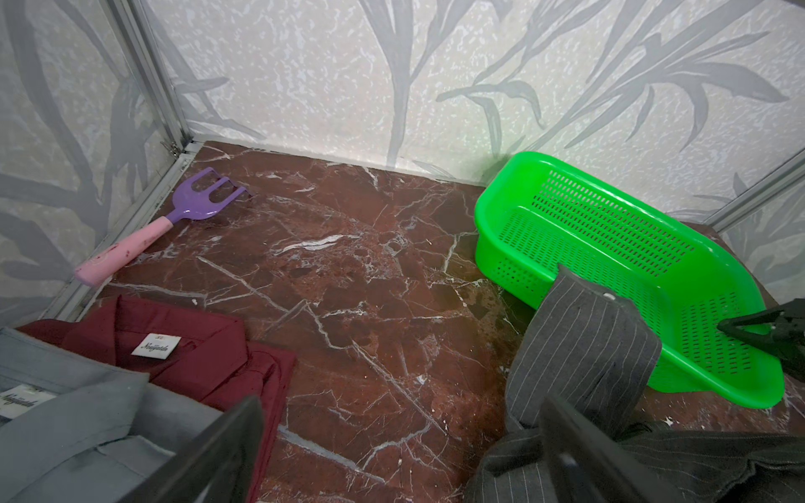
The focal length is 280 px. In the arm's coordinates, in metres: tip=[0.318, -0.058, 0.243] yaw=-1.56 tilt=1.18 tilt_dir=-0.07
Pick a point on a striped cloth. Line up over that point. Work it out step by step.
Striped cloth: pixel (588, 353)
Going straight down, the gripper lands at: (349, 475)
Gap right in the picture ≈ 0.208 m
Gap up in the picture ≈ 0.081 m
Picture right, in the arm's axes = (cos(yaw), sin(yaw)) = (cos(-1.56), sin(-1.56)) = (0.011, -1.000)
Picture up, in the arm's axes = (-sin(yaw), cos(yaw)) = (1.000, 0.011)
Move = gap right × picture right + gap up × picture up = 0.208 × (0.011, -1.000) + 0.081 × (1.000, 0.011) = (0.083, -0.207) m
Goal = tip + move = (0.318, -0.058) + (0.083, -0.207) = (0.401, -0.265) m
Distance to move = √(0.083² + (-0.207)²) = 0.223 m
Lined up to begin with (within 0.02 m)? 0.223 ≥ 0.02, so no
